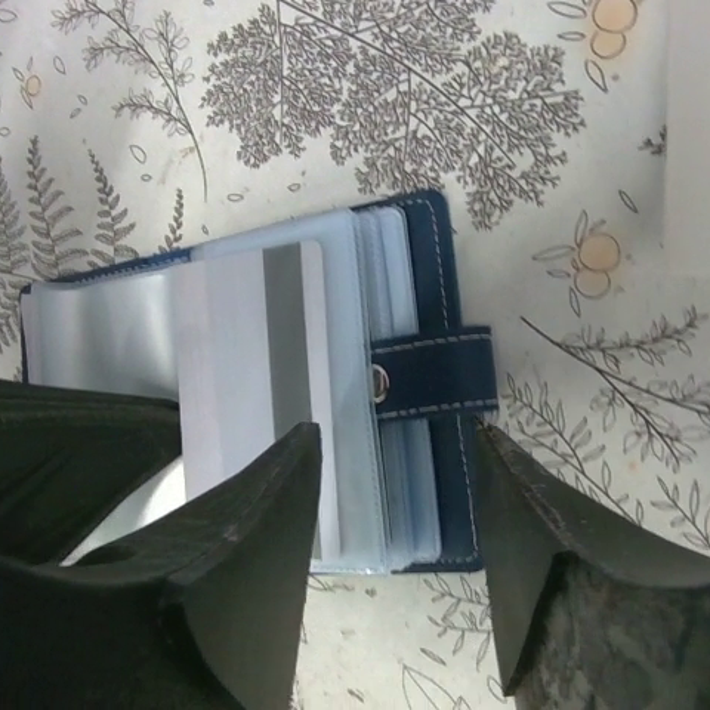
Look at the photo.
### From the camera's view, which side of the gripper, left or right, is the same side the white credit card at (x=247, y=296) is on?
left

### Would a sideways shift to the camera's left take the gripper away from or toward the white credit card at (x=247, y=296)?
toward

